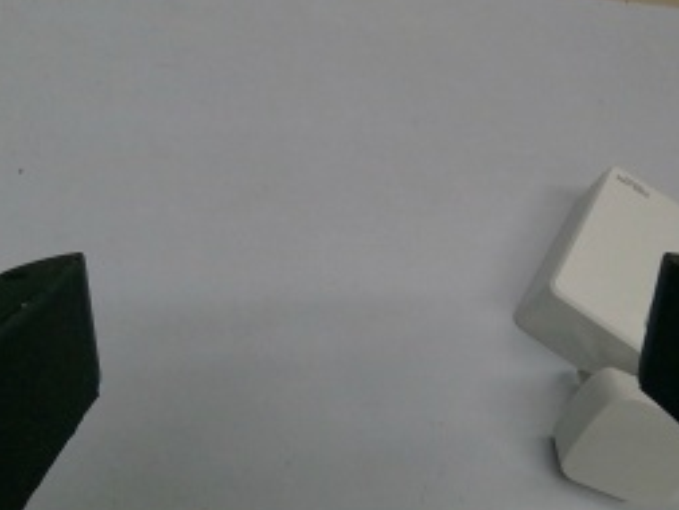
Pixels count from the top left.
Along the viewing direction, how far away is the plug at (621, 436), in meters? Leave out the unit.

0.170

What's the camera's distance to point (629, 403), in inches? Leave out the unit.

6.5

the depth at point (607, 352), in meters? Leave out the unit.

0.200

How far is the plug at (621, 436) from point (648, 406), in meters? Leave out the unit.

0.013

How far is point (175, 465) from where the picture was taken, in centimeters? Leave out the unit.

15.8

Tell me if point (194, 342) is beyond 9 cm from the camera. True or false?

true

